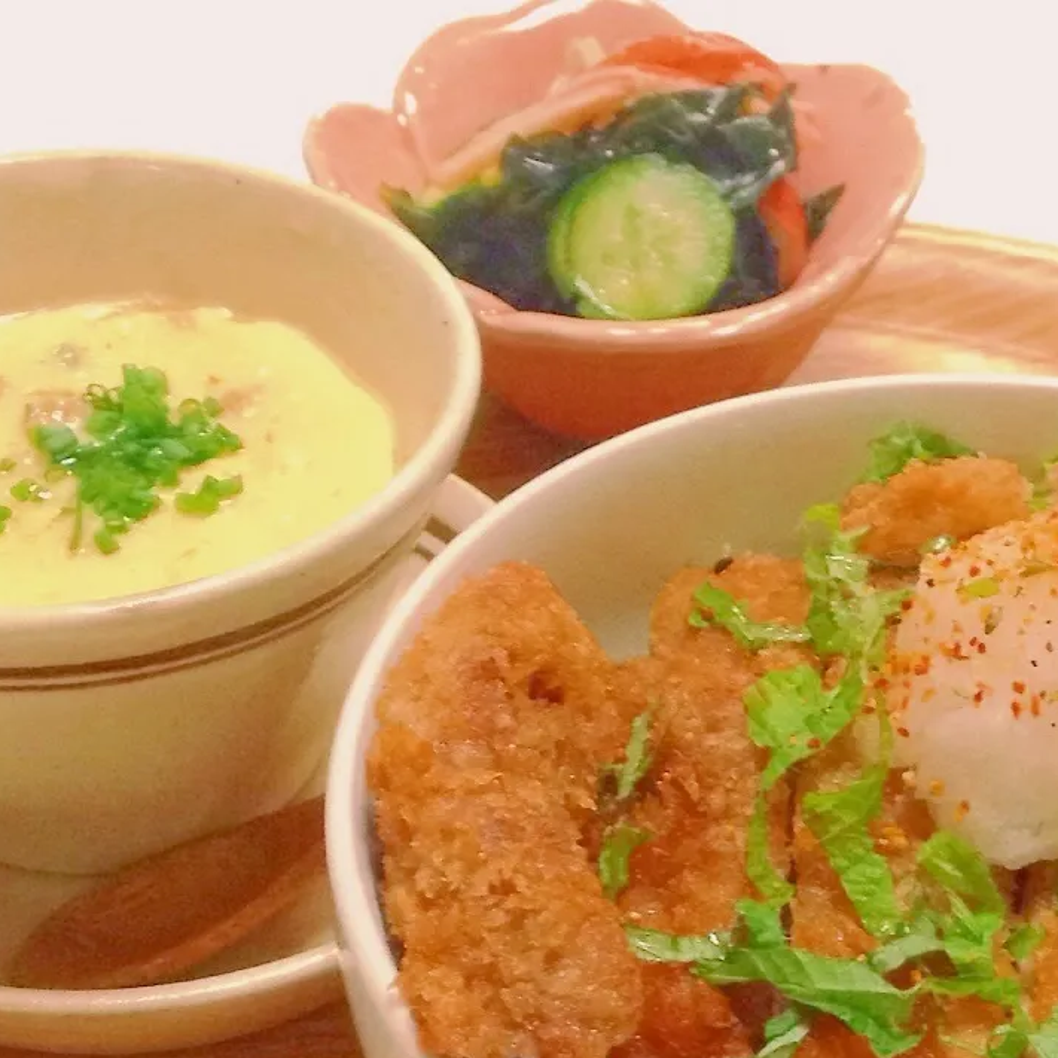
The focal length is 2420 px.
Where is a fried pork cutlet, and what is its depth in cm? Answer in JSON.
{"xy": [688, 899], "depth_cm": 28.1}
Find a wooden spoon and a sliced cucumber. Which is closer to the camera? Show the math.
Wooden spoon: at (176, 905), depth ≈ 32.3 cm
Sliced cucumber: at (642, 240), depth ≈ 42.4 cm
Comparison: 32.3 < 42.4
Closer: wooden spoon
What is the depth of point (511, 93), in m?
0.459
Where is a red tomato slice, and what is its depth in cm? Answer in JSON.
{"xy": [706, 60], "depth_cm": 45.0}
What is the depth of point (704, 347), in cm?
38.8
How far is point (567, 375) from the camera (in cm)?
39.2
